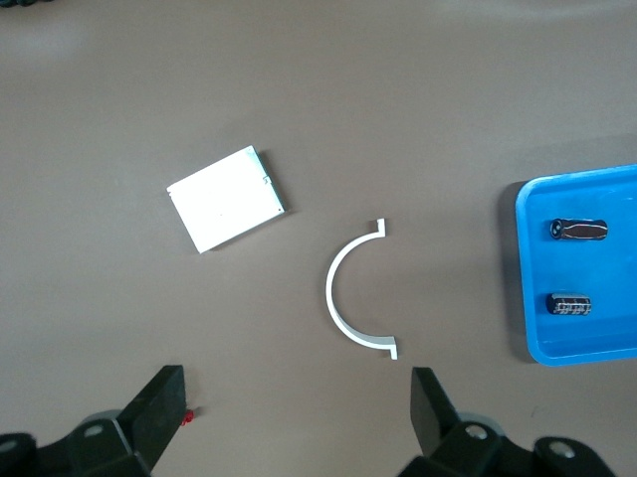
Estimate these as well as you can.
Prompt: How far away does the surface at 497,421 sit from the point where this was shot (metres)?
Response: 0.572

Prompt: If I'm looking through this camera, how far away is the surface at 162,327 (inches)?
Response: 22.5

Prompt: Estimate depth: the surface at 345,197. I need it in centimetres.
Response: 54.9

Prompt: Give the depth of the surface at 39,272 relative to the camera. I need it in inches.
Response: 22.4

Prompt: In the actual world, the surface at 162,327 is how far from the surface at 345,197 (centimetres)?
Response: 33.2

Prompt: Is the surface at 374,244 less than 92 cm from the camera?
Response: Yes.

